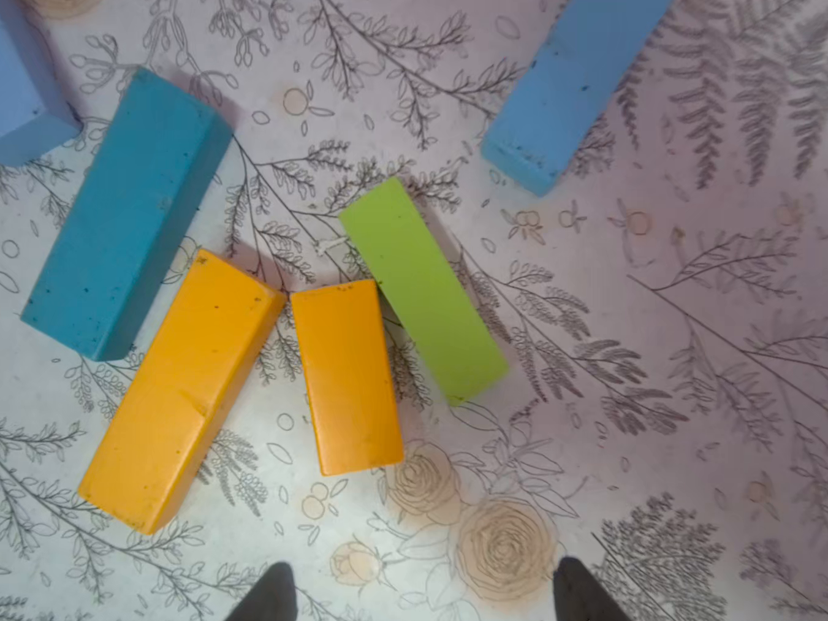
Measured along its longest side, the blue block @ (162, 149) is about 8.9cm.
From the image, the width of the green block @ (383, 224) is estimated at 2.4cm.
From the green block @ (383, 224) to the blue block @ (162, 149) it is 7.7cm.
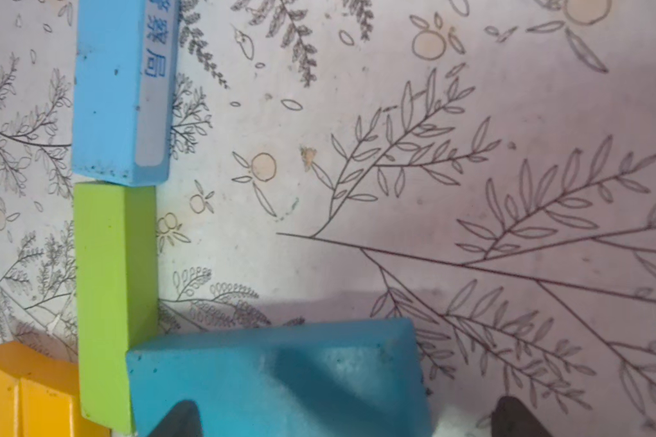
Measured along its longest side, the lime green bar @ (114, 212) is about 7.4cm.
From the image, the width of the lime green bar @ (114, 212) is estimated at 2.6cm.
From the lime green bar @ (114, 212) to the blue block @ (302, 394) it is 7.8cm.
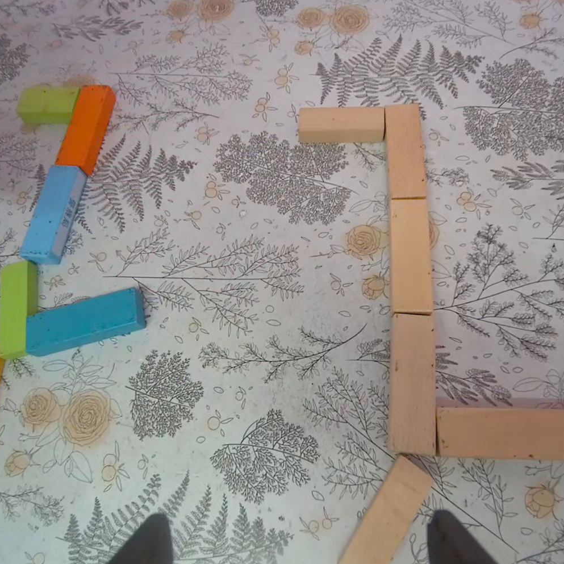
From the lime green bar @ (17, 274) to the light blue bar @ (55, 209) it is 6.1cm.
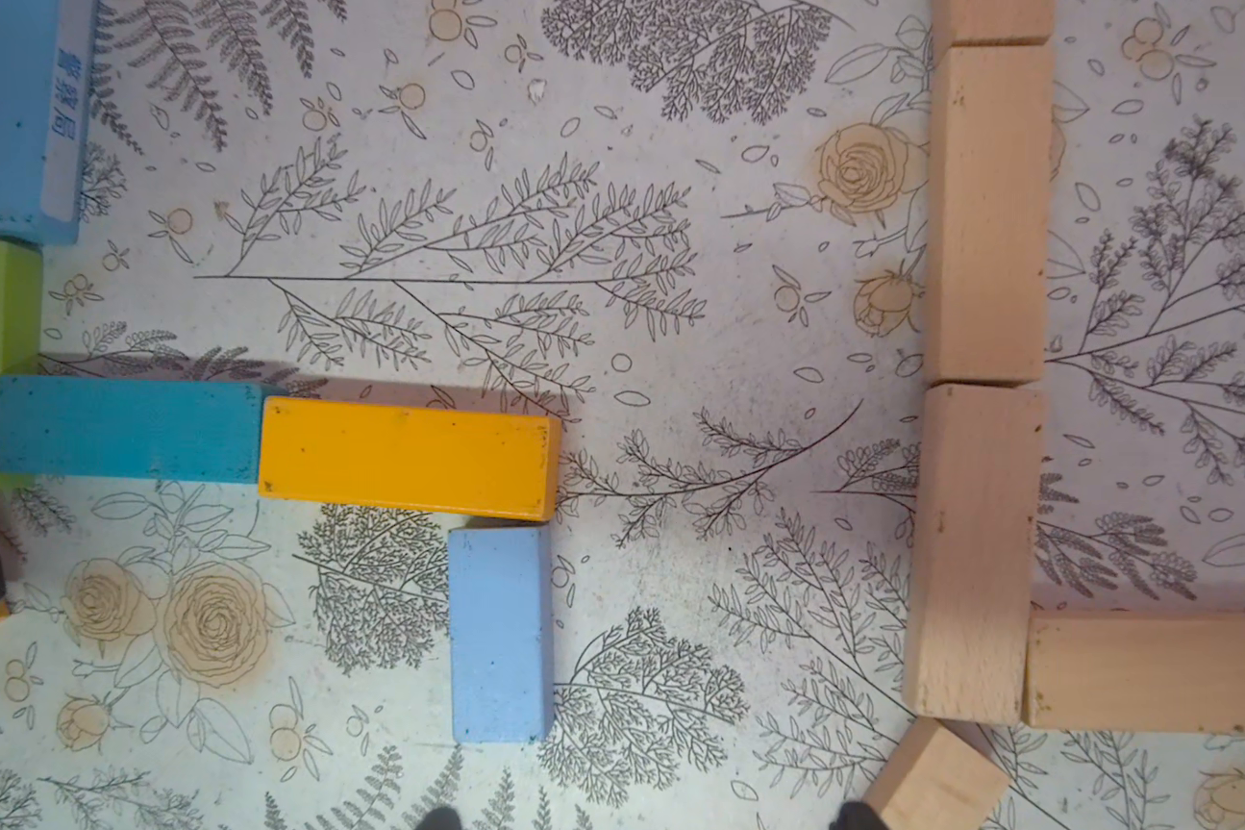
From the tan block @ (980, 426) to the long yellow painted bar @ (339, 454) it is 19.1cm.
